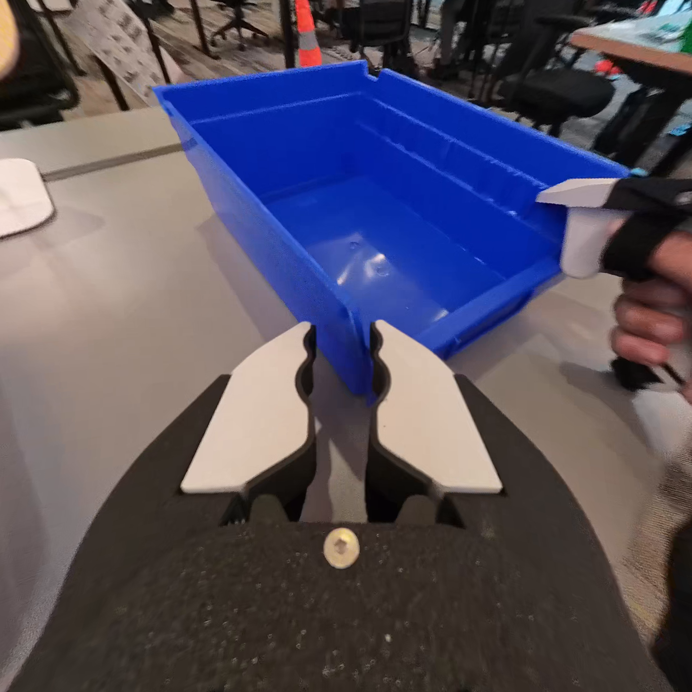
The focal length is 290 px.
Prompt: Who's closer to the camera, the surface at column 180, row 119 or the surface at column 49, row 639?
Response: In the depth comparison of the surface at column 180, row 119 and the surface at column 49, row 639, the closer one is the surface at column 49, row 639.

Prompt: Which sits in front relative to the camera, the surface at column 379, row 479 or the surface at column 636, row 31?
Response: Depth-wise, of the surface at column 379, row 479 and the surface at column 636, row 31, the nearer is the surface at column 379, row 479.

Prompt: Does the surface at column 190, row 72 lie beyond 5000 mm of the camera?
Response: no

